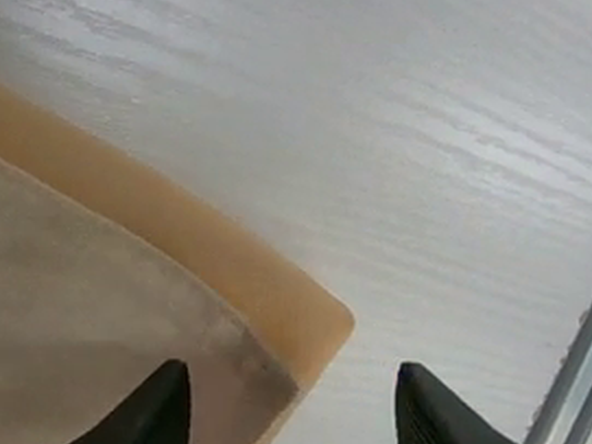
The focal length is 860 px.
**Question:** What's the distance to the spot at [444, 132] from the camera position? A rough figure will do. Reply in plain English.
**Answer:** The range from the camera to the spot at [444, 132] is 19 cm.

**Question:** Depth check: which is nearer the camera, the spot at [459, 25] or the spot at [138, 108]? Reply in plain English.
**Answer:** Between the spot at [459, 25] and the spot at [138, 108], the one that comes first in depth is the spot at [138, 108].

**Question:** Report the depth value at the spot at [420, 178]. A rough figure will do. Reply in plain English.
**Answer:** The distance from the camera to the spot at [420, 178] is 20 cm.

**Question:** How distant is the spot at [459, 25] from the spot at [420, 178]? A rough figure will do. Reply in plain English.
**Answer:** Going straight from the spot at [420, 178] to the spot at [459, 25] covers 3 cm.

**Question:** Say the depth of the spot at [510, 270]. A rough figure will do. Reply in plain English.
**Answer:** The z-distance from the camera to the spot at [510, 270] is 22 cm.

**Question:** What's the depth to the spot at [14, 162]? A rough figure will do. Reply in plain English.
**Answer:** The distance from the camera to the spot at [14, 162] is 15 cm.

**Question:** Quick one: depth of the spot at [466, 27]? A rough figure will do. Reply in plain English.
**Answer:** The distance between the camera and the spot at [466, 27] comes out to 19 cm.

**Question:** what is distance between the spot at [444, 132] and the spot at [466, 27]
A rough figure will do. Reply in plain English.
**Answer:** The distance separating the spot at [444, 132] and the spot at [466, 27] is roughly 2 cm.

